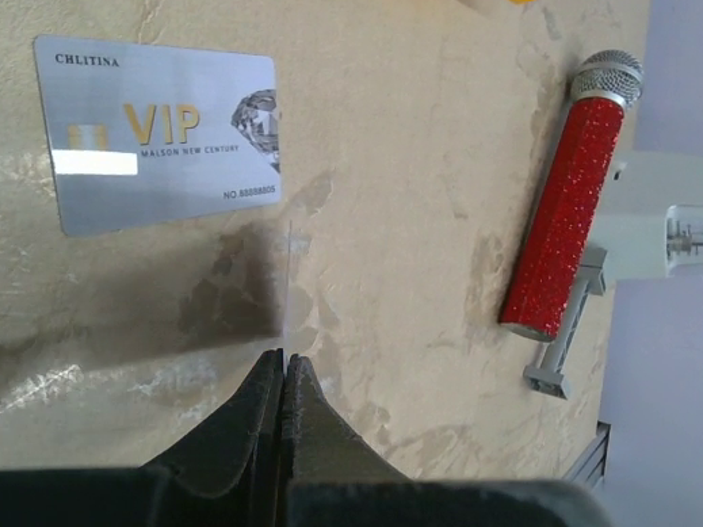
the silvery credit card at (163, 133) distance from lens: 6.6 inches
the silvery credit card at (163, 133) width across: 2.1 inches
